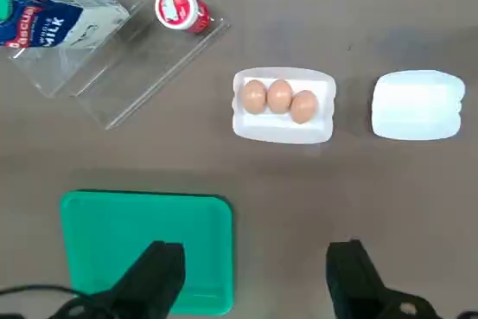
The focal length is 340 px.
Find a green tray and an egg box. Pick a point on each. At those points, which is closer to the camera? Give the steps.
Green tray: pixel (108, 226), depth ~ 66.7 cm
Egg box: pixel (270, 127), depth ~ 58.6 cm
Depths: 58.6 < 66.7
Closer to the camera: egg box
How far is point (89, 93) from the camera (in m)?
0.60
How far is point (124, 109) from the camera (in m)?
0.61
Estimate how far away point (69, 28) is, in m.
0.38
